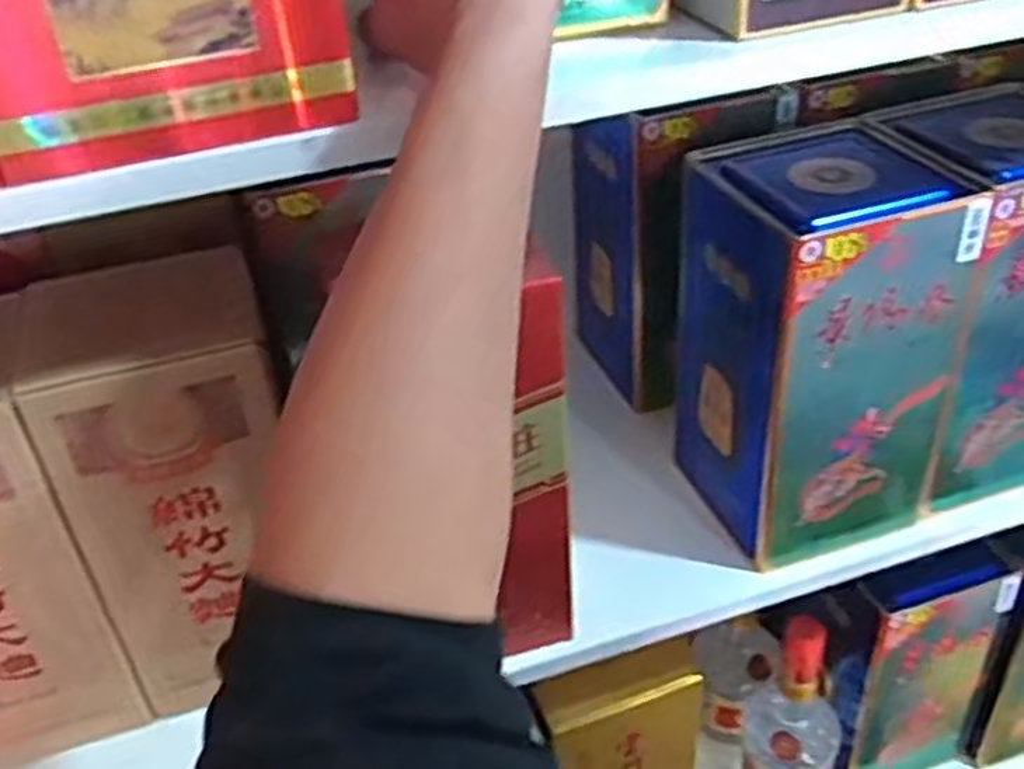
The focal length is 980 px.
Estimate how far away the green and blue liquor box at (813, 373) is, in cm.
71.4
